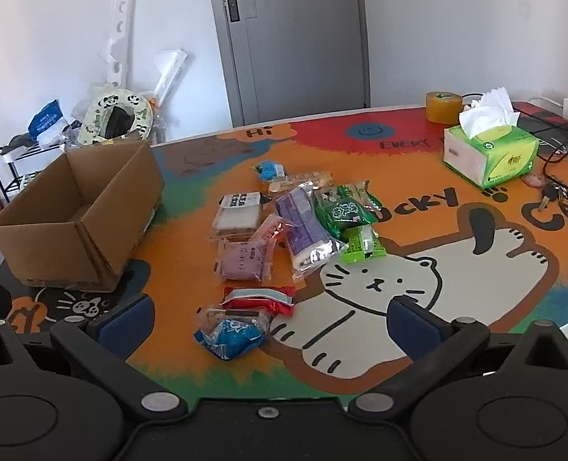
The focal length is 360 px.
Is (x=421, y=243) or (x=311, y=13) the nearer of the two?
(x=421, y=243)

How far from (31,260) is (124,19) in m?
1.865

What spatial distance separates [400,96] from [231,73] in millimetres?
963

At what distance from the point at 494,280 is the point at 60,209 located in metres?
0.580

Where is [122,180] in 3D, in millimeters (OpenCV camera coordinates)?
(-191, -58, 400)

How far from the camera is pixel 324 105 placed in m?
2.187

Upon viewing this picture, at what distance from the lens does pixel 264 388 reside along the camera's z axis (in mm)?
276

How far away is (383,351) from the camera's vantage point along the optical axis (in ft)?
0.954

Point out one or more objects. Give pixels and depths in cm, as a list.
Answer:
- green tissue box [490, 150]: 43.4 cm
- long lilac pack [305, 228]: 38.7 cm
- tape roll [444, 106]: 65.7 cm

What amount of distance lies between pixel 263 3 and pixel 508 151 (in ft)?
5.948

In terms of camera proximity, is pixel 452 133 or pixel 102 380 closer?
pixel 102 380

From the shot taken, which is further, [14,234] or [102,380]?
[14,234]

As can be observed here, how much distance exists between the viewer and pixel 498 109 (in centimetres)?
46.5

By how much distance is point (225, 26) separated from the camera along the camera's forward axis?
1.808m

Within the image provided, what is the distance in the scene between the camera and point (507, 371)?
6.1cm

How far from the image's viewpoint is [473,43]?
39.65 inches

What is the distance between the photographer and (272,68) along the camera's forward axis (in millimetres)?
1999

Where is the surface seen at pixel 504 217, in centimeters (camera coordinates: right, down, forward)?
(28.5, -1.3, 41.1)
